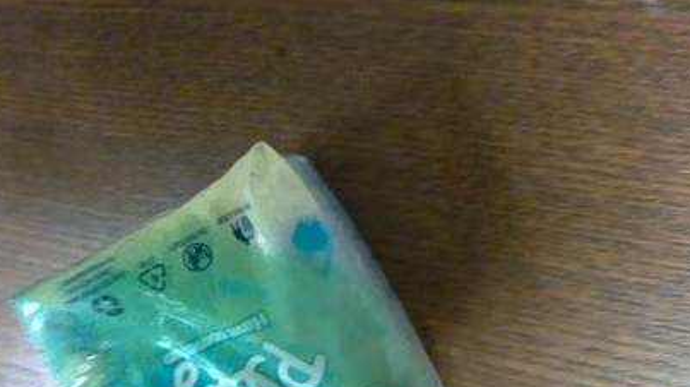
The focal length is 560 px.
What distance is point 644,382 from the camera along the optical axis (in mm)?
94

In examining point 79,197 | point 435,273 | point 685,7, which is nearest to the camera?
point 685,7

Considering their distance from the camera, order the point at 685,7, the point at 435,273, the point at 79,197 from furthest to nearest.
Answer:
1. the point at 79,197
2. the point at 435,273
3. the point at 685,7

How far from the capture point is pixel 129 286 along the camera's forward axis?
100mm

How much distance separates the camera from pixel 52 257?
5.65 inches

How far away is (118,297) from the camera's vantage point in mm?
100

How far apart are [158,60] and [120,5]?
0.015 meters

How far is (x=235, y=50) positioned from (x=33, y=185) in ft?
0.215

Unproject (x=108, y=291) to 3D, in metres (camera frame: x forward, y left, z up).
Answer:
(0.100, 0.041, -0.017)

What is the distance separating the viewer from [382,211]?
109mm

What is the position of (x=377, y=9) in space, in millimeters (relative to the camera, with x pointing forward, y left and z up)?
(104, -6, 34)

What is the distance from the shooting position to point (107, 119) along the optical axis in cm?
13.1

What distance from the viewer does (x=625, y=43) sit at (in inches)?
3.49

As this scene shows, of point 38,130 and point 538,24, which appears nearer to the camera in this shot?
point 538,24

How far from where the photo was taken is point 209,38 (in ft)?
0.387

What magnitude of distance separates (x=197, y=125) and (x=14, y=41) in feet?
0.172

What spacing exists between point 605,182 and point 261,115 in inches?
2.65

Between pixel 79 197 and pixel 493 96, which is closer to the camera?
pixel 493 96

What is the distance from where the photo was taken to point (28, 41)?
5.35 inches

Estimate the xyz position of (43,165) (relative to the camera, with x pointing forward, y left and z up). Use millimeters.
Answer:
(140, 72, 7)

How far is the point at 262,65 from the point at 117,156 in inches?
1.68

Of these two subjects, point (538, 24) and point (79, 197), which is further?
point (79, 197)

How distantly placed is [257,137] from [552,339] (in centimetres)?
7.0
